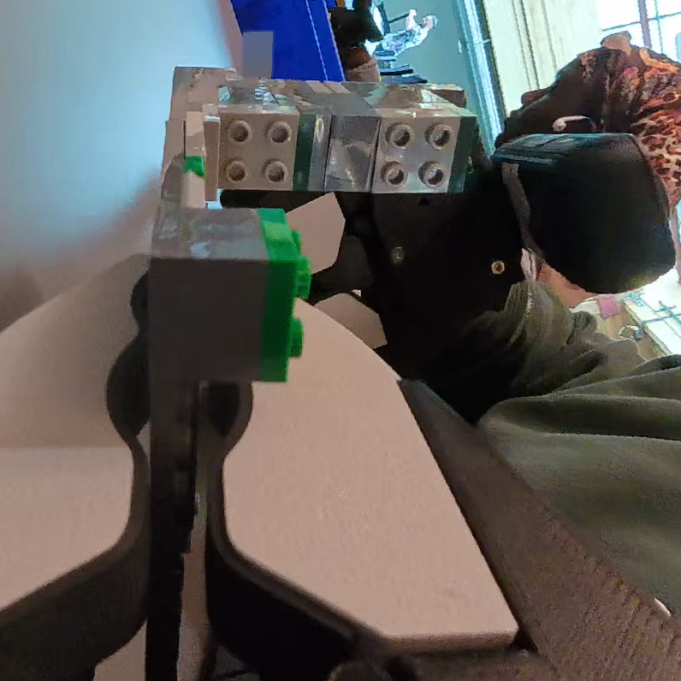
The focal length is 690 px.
Q: Let me check the distance from point (263,293) to point (74,177). In centimeters, please.
A: 19.3 cm
Q: What's the depth of point (263,293) in this frame (centimeters)?
A: 7.8 cm
Q: depth of point (83,345)
In centimeters, please.
A: 9.4 cm
Q: How far apart are point (257,243) and point (339,308) in real space, point to point (centimeters)?
A: 19.3 cm
Q: Which sits in front relative to the camera, point (427,368) or point (257,243)?
A: point (257,243)
Q: Estimate depth: point (339,308). In centimeters, please.
A: 27.4 cm
Q: Quick one: depth of point (74,177) (centimeters)?
A: 23.9 cm
Q: how far between point (83,345) and point (427,368)
In centimeters, please.
A: 32.8 cm
